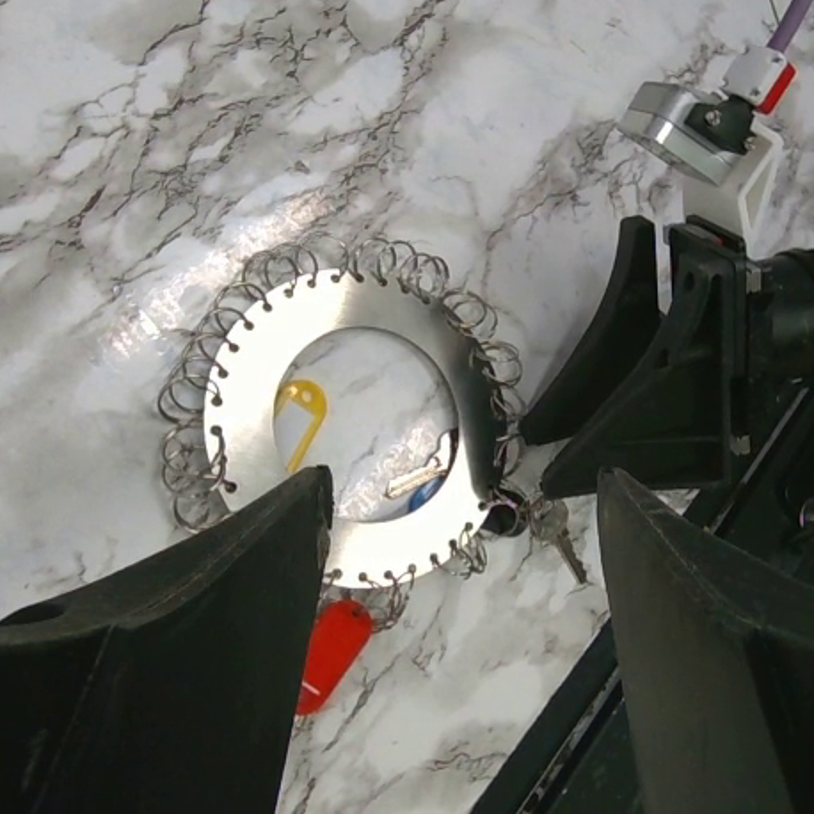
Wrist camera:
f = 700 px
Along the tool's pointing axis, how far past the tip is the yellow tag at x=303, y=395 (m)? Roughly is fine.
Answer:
0.11 m ahead.
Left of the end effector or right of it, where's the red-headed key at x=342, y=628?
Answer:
I'm going with left.
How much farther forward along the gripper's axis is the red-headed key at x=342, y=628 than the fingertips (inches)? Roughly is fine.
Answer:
1 in from the fingertips.
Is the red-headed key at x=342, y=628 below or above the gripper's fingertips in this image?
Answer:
The red-headed key at x=342, y=628 appears below the gripper's fingertips in the image.
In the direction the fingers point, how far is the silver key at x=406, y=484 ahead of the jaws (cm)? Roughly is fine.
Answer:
That'd be 9 cm.
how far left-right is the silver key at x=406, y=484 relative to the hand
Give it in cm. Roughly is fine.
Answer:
Just about 3 cm to the left.
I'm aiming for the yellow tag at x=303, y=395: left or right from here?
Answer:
left
